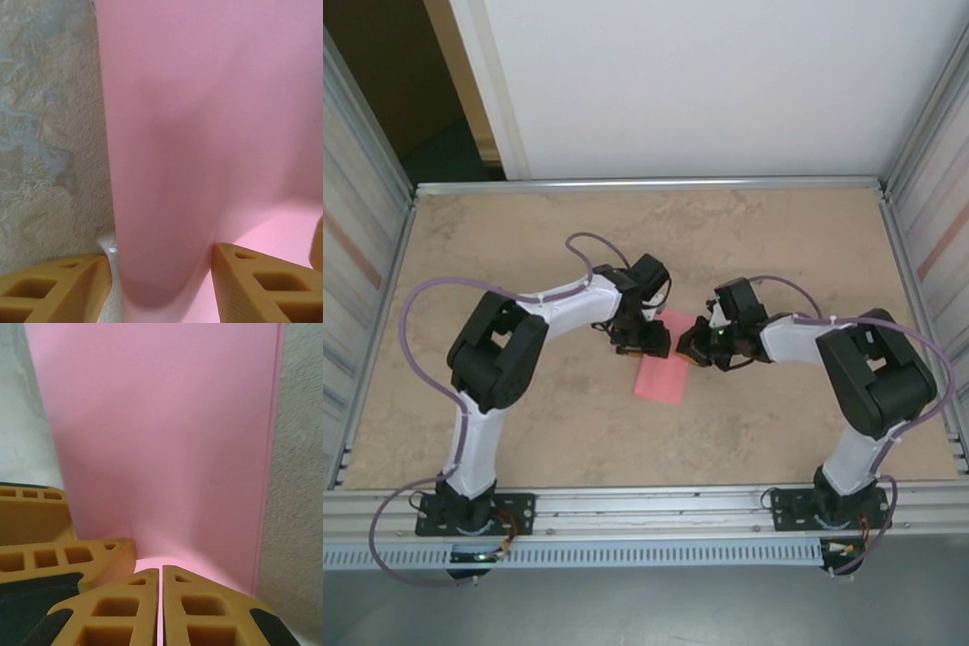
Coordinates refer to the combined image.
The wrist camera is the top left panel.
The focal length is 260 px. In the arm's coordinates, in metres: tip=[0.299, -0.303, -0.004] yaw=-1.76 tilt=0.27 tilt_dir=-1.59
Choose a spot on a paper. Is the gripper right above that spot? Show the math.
Paper: pixel (227, 101)
Spot straight below the gripper: (152, 255)
Gap right in the image ≈ 0.021 m
Gap up in the image ≈ 0.054 m
Image right, in the arm's axes = (cos(yaw), sin(yaw)) = (cos(-1.76), sin(-1.76)) = (-0.188, -0.982)
Image up, in the arm's axes = (-sin(yaw), cos(yaw)) = (0.982, -0.188)
Move = gap right × image right + gap up × image up = 0.021 × (-0.188, -0.982) + 0.054 × (0.982, -0.188) = (0.049, -0.031) m
Target = tip + move = (0.299, -0.303) + (0.049, -0.031) = (0.348, -0.334) m
Length of the move = √(0.049² + (-0.031)²) = 0.058 m
Lined up (within 0.02 m)? 0.058 ≥ 0.02, so no
